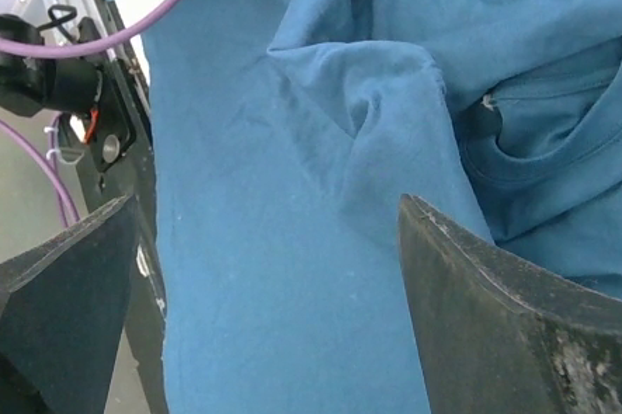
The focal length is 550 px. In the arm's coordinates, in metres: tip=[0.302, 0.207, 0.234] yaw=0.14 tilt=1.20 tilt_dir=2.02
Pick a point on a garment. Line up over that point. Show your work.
Garment: at (459, 52)
Spot straight below the gripper: (514, 233)
Offset right in the image ≈ -0.008 m
Offset up in the image ≈ 0.097 m
Image right, in the arm's axes = (cos(yaw), sin(yaw)) = (cos(0.14), sin(0.14)) = (0.990, 0.140)
Image up, in the arm's axes = (-sin(yaw), cos(yaw)) = (-0.140, 0.990)
Move = offset right × image right + offset up × image up = -0.008 × (0.990, 0.140) + 0.097 × (-0.140, 0.990) = (-0.022, 0.095) m
Target = tip + move = (0.302, 0.207) + (-0.022, 0.095) = (0.280, 0.302) m
Length of the move = √((-0.022)² + 0.095²) = 0.098 m
Lined up before the move (within 0.02 m)? 0.098 ≥ 0.02, so no
